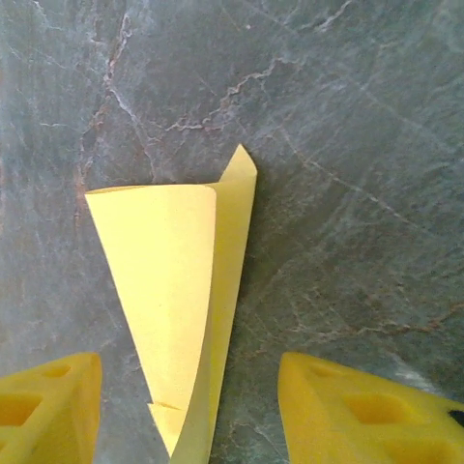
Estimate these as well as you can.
Query: Camera distance of the paper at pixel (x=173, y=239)? (Unit: centimeters)
Result: 13.4 centimetres
Query: What's the vertical misalignment between the gripper heading and the paper, seen in the wrist cam? (Unit: centimeters)
Result: up 1.0 centimetres
Query: Estimate the left/right move needed to align the gripper with the paper. (Unit: centimeters)
Result: left 0.6 centimetres
